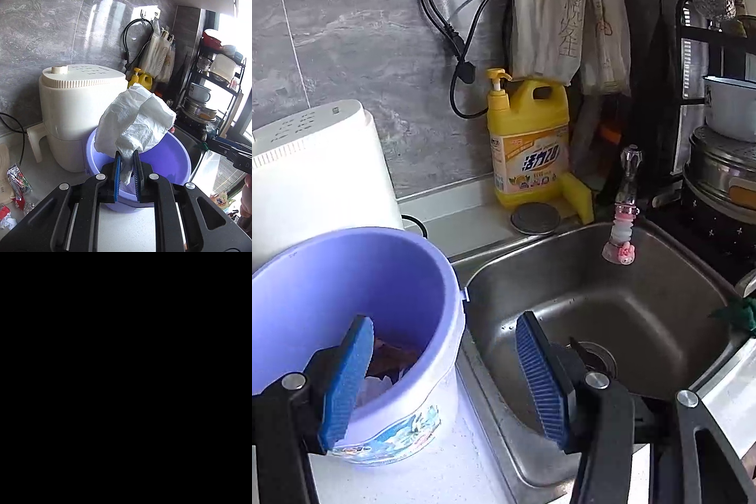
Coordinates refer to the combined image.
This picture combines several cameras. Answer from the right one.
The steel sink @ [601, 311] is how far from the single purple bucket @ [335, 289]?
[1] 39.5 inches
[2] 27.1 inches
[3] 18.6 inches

3

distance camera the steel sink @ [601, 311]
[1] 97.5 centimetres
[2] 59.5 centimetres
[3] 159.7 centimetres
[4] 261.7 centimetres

2

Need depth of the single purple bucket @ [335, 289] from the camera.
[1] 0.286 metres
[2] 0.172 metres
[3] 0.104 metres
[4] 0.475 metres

1

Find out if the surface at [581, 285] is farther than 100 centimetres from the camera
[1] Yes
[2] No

2

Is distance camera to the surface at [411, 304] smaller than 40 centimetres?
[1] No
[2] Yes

2

